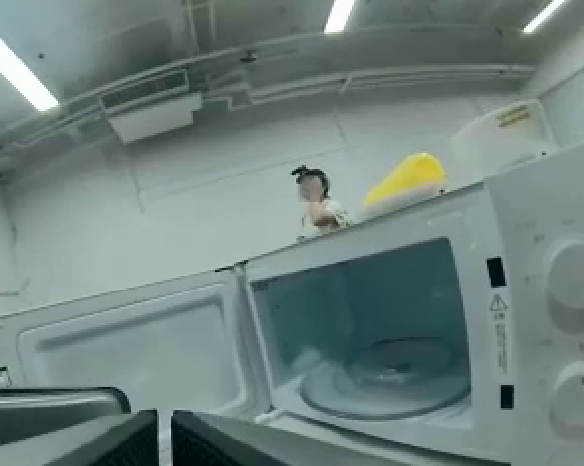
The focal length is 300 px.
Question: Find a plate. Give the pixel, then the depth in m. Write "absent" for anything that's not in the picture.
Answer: x=398, y=369, 0.44 meters

